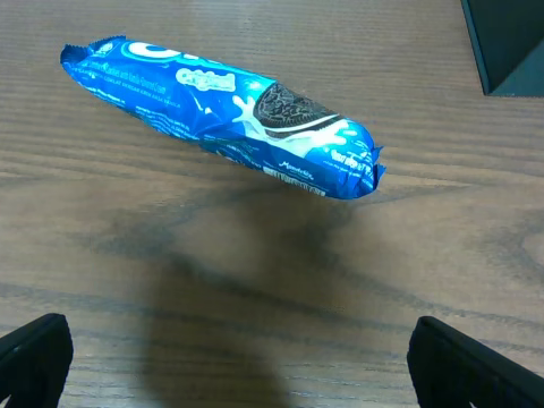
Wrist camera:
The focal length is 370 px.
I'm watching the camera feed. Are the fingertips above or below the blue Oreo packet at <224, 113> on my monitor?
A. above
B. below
B

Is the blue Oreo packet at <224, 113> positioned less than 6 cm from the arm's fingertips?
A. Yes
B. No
B

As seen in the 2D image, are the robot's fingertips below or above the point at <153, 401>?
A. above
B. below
A

